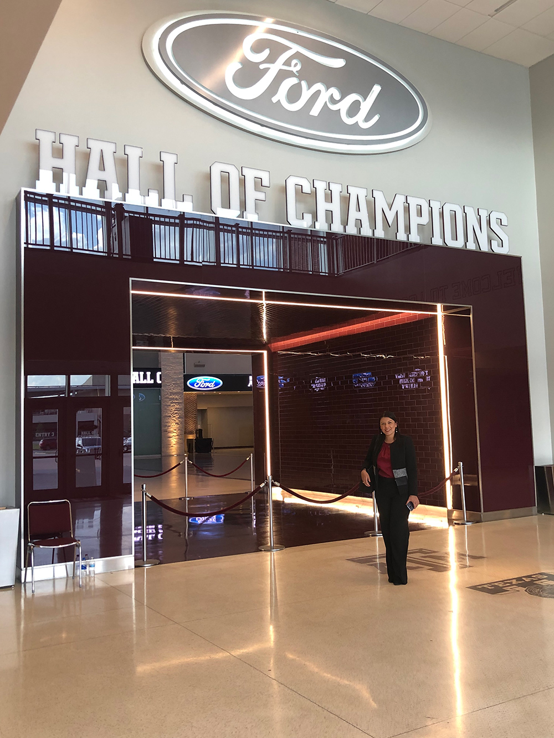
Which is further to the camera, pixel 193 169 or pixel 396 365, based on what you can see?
pixel 396 365

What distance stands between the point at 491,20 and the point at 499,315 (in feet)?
16.1

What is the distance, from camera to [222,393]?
13.1 meters

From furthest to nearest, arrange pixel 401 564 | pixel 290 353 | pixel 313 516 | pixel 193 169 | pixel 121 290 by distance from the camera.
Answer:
pixel 290 353, pixel 313 516, pixel 193 169, pixel 121 290, pixel 401 564

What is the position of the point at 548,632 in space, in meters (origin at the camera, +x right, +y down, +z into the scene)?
(1.86, 1.80, 4.36)

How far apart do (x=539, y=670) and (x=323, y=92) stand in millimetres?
8461

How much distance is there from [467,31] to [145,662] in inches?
428

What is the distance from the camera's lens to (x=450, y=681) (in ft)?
11.7

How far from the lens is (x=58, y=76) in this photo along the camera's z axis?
24.8 ft

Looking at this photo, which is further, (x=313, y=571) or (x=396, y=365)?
(x=396, y=365)

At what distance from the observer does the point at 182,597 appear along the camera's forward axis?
558cm

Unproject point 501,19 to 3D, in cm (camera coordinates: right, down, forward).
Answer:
(369, -576, 1048)

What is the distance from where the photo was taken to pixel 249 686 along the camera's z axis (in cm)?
356

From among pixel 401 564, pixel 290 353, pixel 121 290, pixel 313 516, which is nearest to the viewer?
pixel 401 564

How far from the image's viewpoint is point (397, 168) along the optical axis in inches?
398

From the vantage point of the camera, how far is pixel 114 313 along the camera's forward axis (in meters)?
6.96

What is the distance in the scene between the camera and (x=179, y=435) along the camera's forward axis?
44.8 ft

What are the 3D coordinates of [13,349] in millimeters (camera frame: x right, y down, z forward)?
(-2830, -208, 6832)

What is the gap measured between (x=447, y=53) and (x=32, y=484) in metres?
9.65

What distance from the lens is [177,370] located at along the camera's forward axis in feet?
40.0

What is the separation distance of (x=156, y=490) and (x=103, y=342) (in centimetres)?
713

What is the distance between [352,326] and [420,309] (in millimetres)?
1634

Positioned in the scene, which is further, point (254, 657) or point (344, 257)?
point (344, 257)
